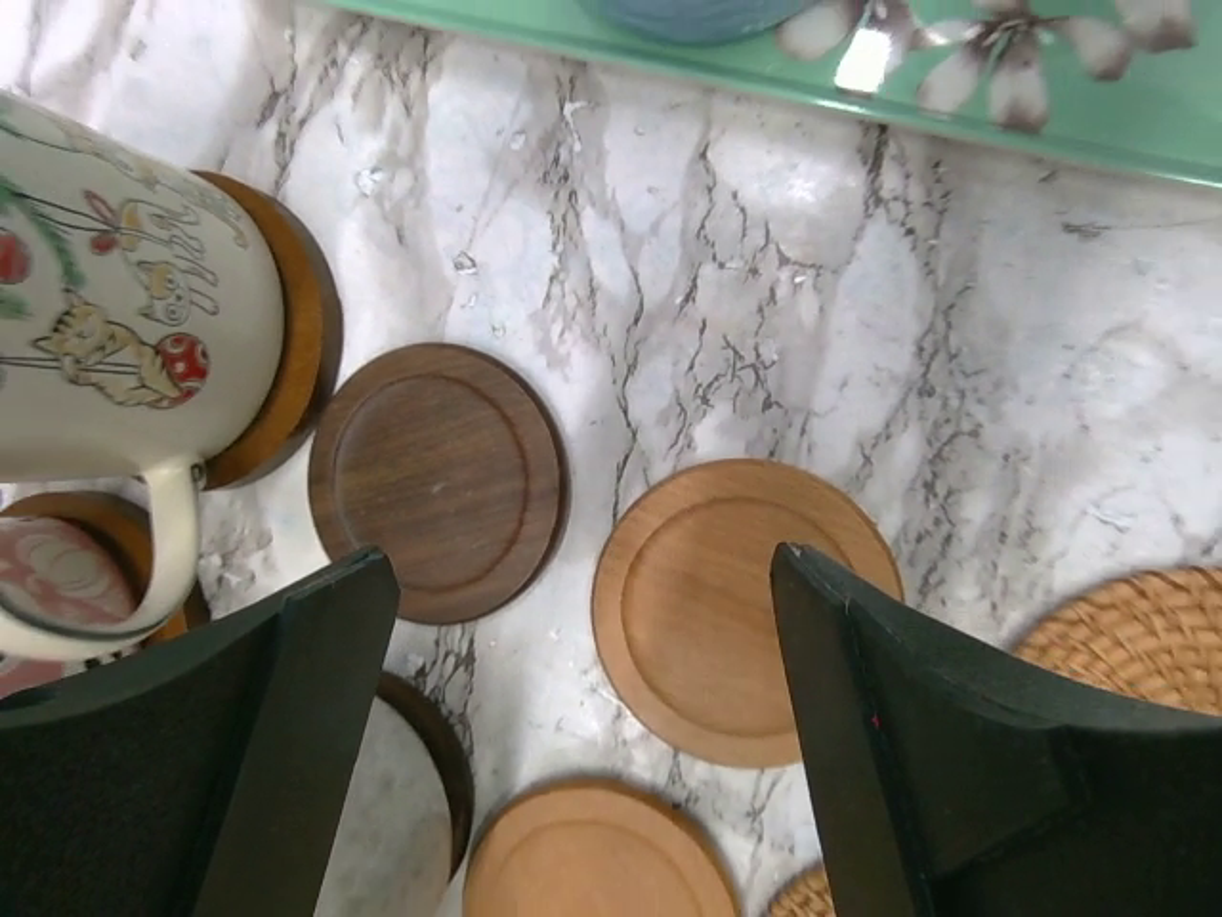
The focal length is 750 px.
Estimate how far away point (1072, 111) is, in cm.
19.4
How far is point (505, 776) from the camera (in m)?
0.24
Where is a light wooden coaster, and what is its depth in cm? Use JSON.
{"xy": [684, 625], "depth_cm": 22.1}
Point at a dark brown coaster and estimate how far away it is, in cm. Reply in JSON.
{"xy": [422, 715], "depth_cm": 24.2}
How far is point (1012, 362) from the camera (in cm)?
20.3
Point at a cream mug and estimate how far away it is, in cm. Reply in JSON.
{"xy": [142, 306], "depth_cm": 18.8}
